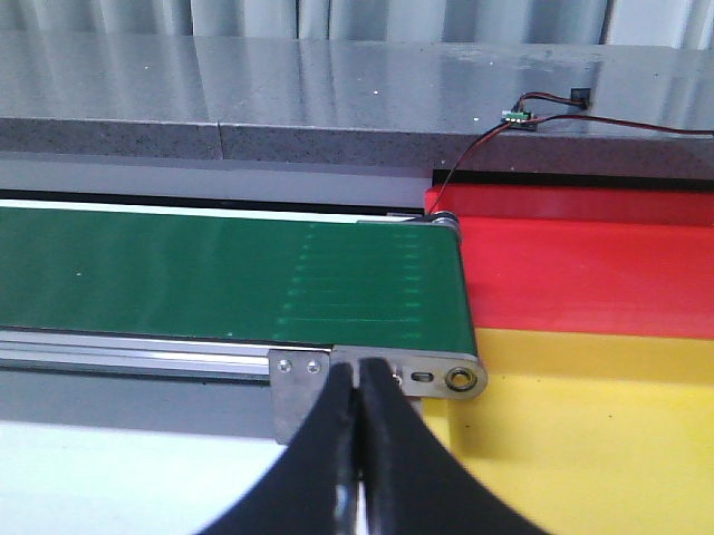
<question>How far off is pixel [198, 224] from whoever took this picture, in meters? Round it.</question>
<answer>0.41</answer>
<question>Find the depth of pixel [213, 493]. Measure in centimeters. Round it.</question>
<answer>29</answer>
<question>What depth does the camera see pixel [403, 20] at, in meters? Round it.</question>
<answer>1.04</answer>
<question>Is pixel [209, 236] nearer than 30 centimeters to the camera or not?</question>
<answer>No</answer>
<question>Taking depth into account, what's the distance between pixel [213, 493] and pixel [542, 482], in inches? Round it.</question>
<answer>7</answer>
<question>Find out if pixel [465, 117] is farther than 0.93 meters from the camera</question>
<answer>No</answer>
